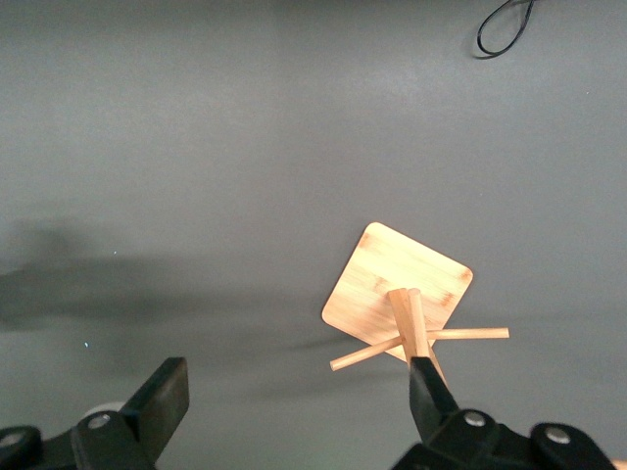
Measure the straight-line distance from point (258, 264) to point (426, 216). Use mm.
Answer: It comes to 245 mm.
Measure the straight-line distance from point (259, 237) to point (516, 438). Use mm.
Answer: It comes to 459 mm.
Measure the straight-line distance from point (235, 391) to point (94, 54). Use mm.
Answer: It comes to 524 mm.
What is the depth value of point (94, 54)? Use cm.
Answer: 51.1 cm, roughly.
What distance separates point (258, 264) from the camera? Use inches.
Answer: Close to 21.5 in.
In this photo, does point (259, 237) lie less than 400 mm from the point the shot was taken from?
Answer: No.
